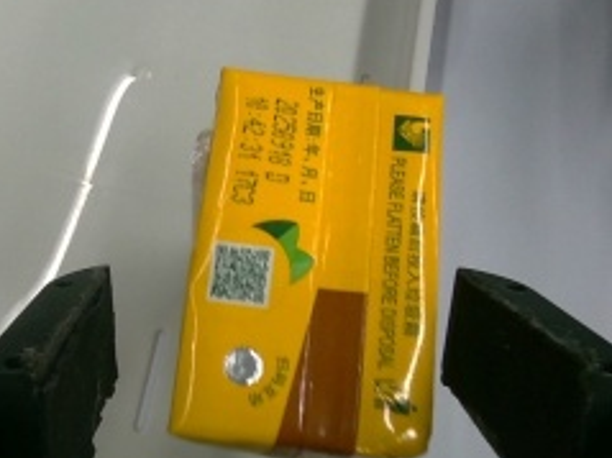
<question>Could you tell me the width of the yellow carton?</question>
<answer>4.0 centimeters.</answer>
<question>Compute the real length of the yellow carton.</question>
<answer>6.3 centimeters.</answer>
<question>Estimate depth: the yellow carton.</question>
<answer>8.9 centimeters.</answer>
